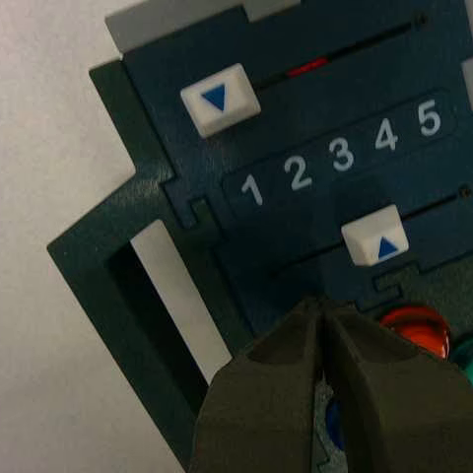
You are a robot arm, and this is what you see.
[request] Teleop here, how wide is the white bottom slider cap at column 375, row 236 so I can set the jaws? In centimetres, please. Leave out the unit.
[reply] 1.9
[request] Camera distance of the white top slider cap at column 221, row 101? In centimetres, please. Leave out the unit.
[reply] 11.1
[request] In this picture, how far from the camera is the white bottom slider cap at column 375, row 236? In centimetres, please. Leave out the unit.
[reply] 13.3
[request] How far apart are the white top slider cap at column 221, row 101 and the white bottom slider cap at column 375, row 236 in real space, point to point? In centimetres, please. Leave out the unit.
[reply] 6.1
